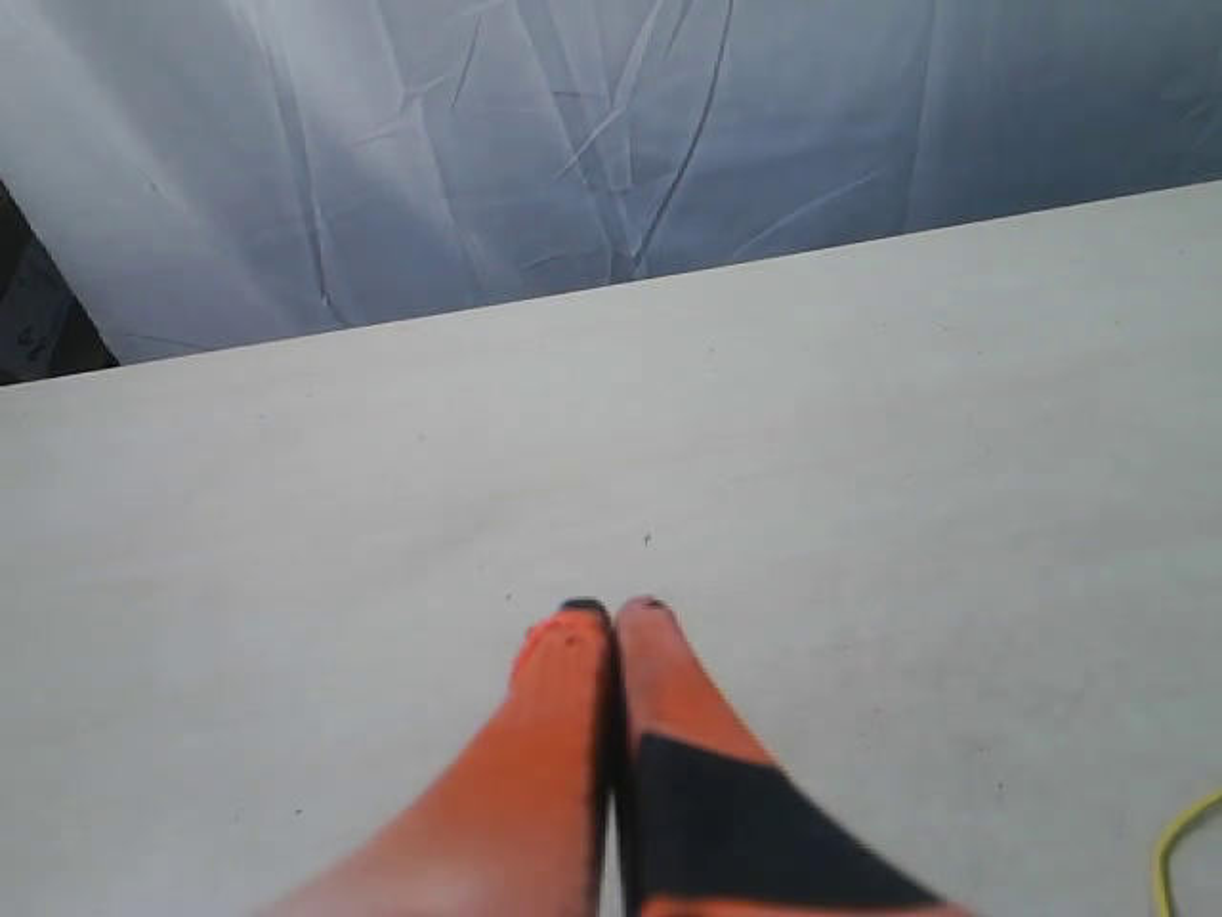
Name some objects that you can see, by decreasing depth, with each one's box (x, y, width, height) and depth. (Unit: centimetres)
- gray fabric curtain: [0, 0, 1222, 361]; 71.8 cm
- yellow cable: [1153, 787, 69, 130]; 41.0 cm

